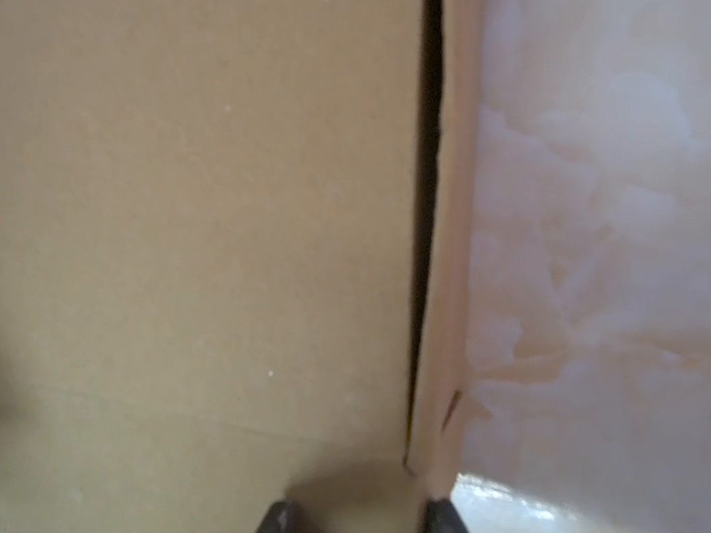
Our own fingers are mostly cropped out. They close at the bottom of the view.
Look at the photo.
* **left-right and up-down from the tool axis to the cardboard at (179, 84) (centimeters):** 3.6 left / 7.7 up
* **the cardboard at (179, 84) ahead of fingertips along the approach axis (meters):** 0.039
